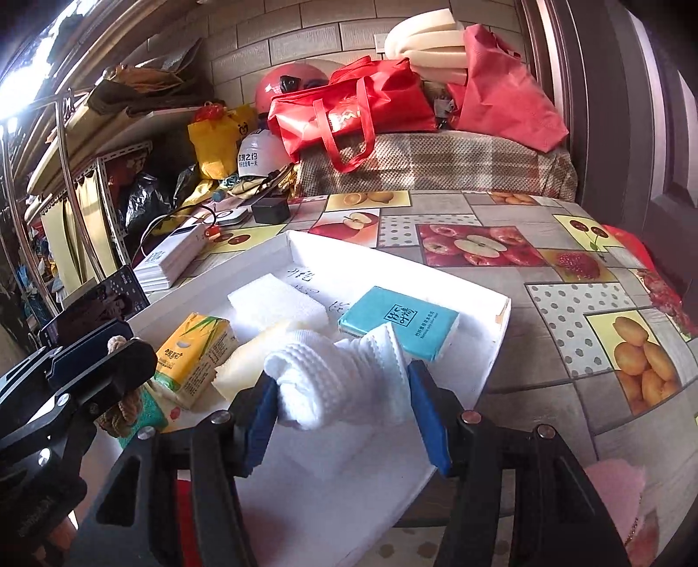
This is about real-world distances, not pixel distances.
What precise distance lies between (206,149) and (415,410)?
0.899 m

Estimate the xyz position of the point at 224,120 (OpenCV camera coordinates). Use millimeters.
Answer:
(-388, -559, 660)

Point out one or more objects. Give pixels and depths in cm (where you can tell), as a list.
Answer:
- white tray (497, 323)
- rolled white cloth (336, 380): 9.3 cm
- blue tissue pack (399, 323)

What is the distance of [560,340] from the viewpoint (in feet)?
0.558

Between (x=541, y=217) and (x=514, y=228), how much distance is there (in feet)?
0.297

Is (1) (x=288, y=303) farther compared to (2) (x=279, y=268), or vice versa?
(2) (x=279, y=268)

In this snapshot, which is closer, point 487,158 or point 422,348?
point 422,348

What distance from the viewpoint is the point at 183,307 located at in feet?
0.748

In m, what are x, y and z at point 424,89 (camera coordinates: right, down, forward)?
(0.227, -0.593, 0.579)

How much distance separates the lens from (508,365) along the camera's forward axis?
16.4cm

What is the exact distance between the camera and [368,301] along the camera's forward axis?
195 mm

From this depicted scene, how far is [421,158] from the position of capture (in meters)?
0.551

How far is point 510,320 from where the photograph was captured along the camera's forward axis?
0.200 meters

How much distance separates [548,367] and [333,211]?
410 mm

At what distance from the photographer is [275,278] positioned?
24.7 cm

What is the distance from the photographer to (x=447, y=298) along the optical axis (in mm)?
192

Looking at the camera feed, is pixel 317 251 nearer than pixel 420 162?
Yes

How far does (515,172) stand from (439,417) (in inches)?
24.83
